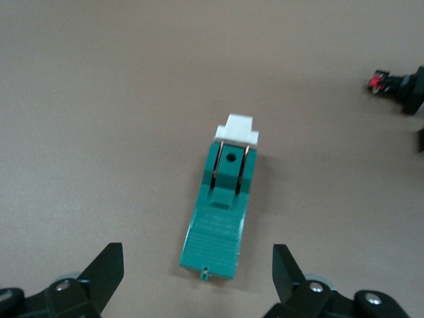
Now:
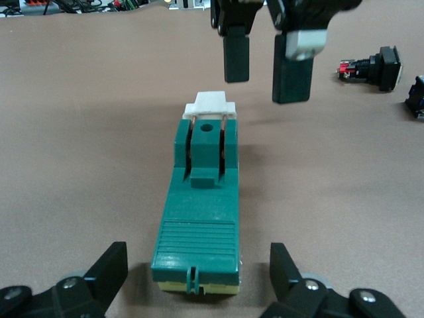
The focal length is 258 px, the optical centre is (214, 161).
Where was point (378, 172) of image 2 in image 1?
[363, 203]
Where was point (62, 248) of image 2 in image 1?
[116, 223]
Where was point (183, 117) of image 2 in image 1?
[214, 139]
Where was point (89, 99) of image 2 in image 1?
[131, 74]
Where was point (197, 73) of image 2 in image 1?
[233, 57]
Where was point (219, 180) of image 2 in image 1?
[233, 201]
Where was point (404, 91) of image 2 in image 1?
[422, 119]
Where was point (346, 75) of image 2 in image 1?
[374, 91]
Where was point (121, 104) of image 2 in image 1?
[160, 86]
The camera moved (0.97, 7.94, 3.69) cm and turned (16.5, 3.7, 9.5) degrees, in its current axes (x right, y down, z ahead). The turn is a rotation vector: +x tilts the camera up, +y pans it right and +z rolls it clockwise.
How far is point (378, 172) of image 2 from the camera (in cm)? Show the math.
Match in image 1: (363, 203)
Lens distortion: small
With the camera's turn undone = (363, 203) rotated by (-16.5, -3.7, -9.5) degrees = (363, 256)
Disparity in y = 256 - 172 = 84 px
Pixels from centre = 256 - 161 = 95 px
Depth = (focal length * move down - pixels from centre * move ahead) / disparity = (258 * 7.94 - 95 * 3.69) / 84 = (2048.52 - 350.55) / 84 = 1697.97 / 84 = 20.2 cm
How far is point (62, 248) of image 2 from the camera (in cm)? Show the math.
Match in image 1: (116, 223)
Lens distortion: small
With the camera's turn undone = (116, 223) rotated by (-16.5, -3.7, -9.5) degrees = (102, 334)
Disparity in y = 334 - 248 = 86 px
Pixels from centre = 334 - 161 = 173 px
Depth = (focal length * move down - pixels from centre * move ahead) / disparity = (258 * 7.94 - 173 * 3.69) / 86 = (2048.52 - 638.37) / 86 = 1410.15 / 86 = 16.4 cm
